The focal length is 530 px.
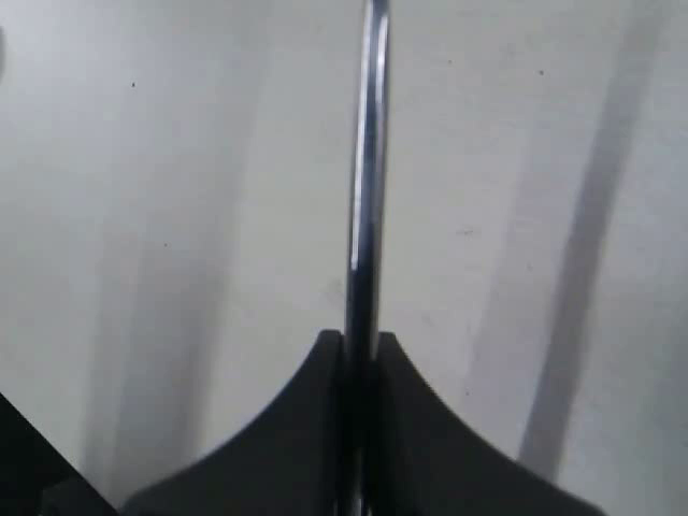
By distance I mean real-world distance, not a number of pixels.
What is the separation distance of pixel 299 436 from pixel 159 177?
0.238 m

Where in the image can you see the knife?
[368,161]

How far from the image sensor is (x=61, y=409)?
350mm

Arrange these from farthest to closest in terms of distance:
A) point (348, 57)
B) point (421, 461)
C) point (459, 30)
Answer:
point (348, 57), point (459, 30), point (421, 461)

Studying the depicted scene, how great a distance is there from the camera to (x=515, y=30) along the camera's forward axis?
170mm

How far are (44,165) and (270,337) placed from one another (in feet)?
0.766

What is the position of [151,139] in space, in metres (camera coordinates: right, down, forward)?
(-0.104, -0.053, 0.289)

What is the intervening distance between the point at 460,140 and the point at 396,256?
0.047 meters

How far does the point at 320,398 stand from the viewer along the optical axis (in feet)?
0.280

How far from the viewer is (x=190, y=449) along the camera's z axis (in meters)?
0.268

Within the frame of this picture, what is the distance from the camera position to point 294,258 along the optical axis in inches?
8.88

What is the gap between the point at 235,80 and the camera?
248mm

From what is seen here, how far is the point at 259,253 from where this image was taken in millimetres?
238

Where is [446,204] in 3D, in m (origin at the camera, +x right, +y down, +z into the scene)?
(0.036, -0.011, 0.183)

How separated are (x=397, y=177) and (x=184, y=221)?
0.417 feet

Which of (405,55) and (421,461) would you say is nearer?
(421,461)

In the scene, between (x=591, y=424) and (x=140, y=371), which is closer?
(x=591, y=424)

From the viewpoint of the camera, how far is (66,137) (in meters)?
0.345
